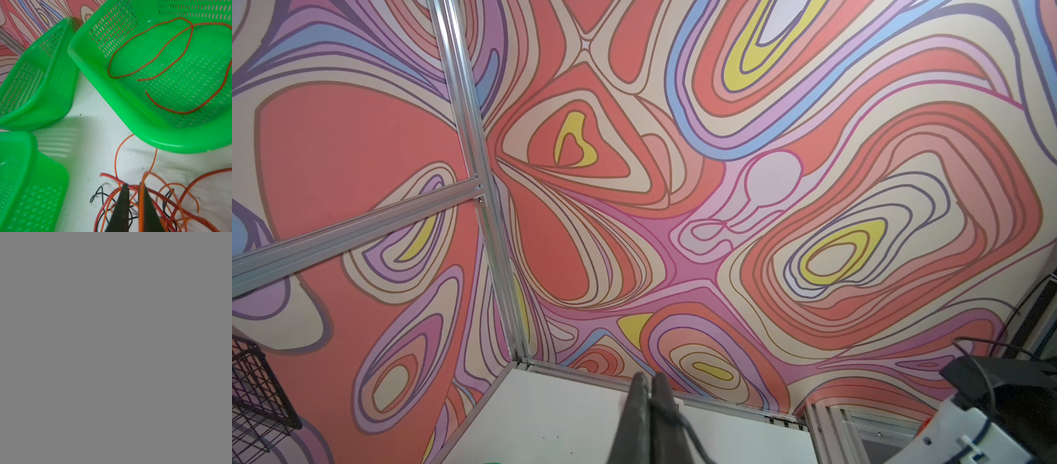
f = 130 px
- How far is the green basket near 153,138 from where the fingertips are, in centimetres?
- Straight-line range from the fingertips to the green basket near 153,138: 3.9 cm.
